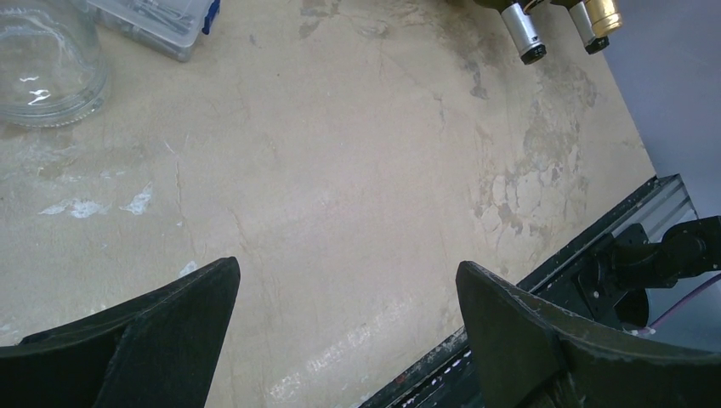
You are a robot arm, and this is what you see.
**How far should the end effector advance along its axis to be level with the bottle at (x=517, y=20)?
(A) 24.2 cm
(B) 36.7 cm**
(B) 36.7 cm

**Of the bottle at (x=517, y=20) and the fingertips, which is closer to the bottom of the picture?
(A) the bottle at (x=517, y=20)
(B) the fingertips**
(B) the fingertips

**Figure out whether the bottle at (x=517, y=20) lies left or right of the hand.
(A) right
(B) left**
(A) right

